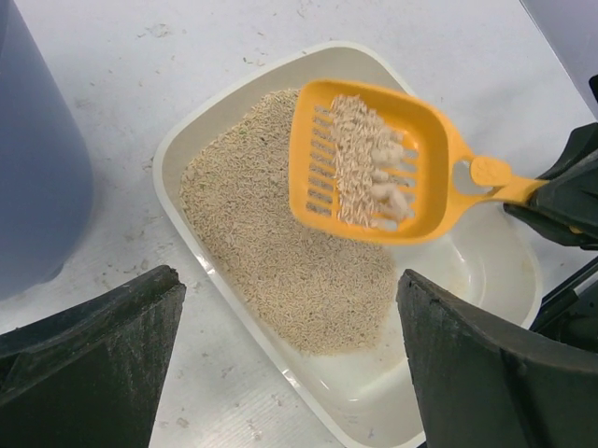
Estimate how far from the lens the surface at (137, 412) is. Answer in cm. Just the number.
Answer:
11.1
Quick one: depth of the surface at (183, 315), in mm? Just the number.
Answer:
397
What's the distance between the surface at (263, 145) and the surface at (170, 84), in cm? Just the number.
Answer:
12.9
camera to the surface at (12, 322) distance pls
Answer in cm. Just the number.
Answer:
36.2
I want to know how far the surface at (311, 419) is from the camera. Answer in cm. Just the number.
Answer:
40.3
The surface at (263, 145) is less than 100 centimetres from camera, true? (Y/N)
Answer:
Y.
